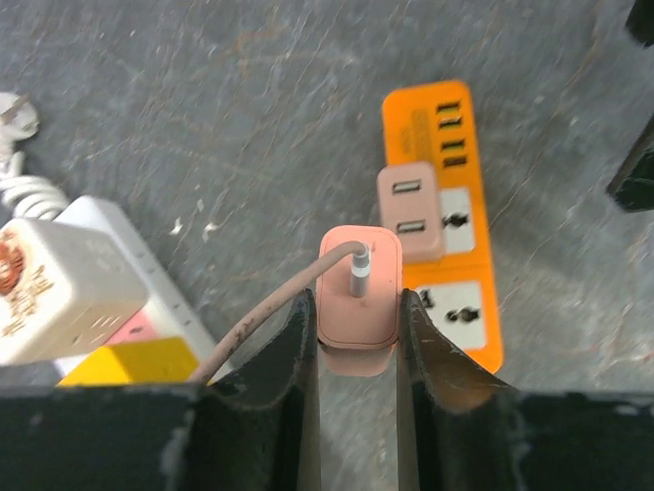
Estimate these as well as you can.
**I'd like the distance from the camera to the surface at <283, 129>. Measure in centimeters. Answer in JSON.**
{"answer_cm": 29.6}

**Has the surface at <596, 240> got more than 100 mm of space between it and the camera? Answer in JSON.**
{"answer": true}

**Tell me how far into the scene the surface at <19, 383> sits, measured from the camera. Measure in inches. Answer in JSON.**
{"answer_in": 12.7}

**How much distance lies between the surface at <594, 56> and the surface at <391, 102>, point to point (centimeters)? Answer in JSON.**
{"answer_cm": 12.6}

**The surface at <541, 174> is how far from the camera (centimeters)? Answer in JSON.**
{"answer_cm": 24.7}

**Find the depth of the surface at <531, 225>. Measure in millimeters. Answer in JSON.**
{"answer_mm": 244}

